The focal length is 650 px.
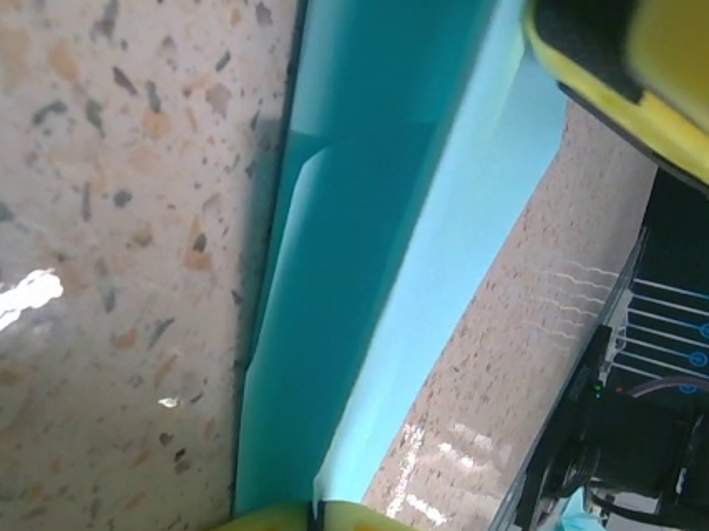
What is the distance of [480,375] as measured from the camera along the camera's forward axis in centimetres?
19.7

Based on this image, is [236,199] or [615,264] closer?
[236,199]

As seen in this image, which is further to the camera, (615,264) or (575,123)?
(615,264)

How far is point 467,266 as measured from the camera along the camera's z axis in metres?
0.129

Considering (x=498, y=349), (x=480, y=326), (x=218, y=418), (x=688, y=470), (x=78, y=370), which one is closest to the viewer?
(x=78, y=370)

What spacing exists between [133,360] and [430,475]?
0.133 m

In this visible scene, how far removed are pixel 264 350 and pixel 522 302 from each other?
0.161m

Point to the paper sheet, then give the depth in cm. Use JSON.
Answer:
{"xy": [391, 236], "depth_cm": 7.1}

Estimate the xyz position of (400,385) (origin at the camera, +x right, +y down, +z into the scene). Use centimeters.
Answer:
(0.7, 2.0, 10.5)

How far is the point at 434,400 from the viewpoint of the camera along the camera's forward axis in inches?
6.27

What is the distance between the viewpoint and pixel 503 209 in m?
0.135

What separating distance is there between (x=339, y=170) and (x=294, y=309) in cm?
1.7

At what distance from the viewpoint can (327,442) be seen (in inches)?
3.17

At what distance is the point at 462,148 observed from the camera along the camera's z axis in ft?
0.232

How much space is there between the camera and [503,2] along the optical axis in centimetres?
6.4

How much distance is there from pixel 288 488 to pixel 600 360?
1.578 feet

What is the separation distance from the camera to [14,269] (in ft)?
0.152

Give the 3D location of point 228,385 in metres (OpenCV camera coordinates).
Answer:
(-0.015, 0.015, 0.076)
